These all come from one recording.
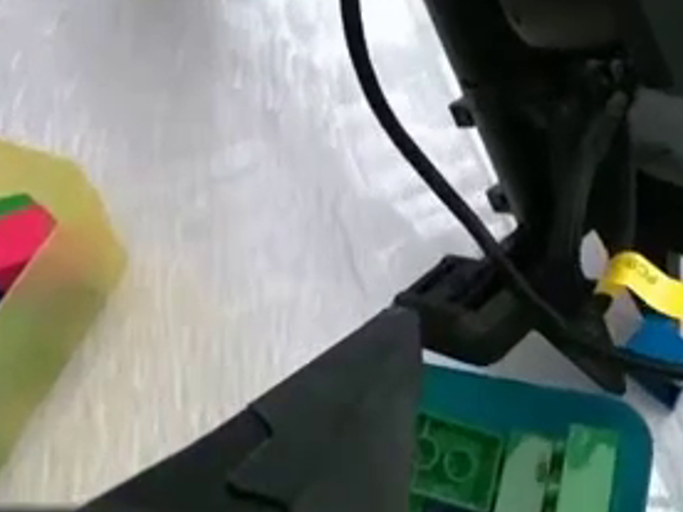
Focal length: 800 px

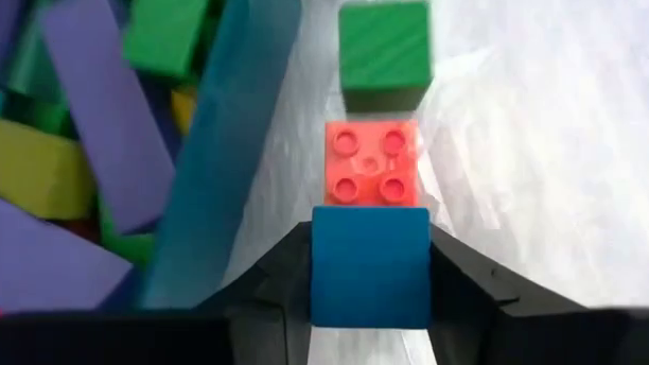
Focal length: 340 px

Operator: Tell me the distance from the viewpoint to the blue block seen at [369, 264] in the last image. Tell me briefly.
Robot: 8.3 cm.
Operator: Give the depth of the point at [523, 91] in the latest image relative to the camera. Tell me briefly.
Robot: It's about 14.0 cm away.
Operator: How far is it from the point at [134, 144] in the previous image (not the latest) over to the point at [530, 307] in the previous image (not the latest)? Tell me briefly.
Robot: Just about 29.5 cm.
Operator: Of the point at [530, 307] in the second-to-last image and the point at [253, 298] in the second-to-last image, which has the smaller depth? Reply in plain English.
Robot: The point at [530, 307] in the second-to-last image, by the look of it.
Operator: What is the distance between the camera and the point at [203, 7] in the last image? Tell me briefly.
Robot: 9.5 cm.
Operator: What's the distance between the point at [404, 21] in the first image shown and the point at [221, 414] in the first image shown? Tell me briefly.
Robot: approx 26.3 cm
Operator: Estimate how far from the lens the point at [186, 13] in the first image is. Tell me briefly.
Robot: Looks like 54.3 cm.
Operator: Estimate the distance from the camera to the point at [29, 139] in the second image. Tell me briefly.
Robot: Close to 11.4 cm.
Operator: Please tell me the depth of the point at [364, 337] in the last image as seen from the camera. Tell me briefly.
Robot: Looks like 13.8 cm.
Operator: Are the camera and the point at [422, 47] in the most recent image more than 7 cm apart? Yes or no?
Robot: Yes
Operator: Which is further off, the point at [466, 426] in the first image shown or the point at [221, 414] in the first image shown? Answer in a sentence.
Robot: That would be the point at [221, 414] in the first image shown.
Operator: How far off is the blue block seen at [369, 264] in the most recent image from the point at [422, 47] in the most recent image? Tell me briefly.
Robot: Roughly 7.4 cm.
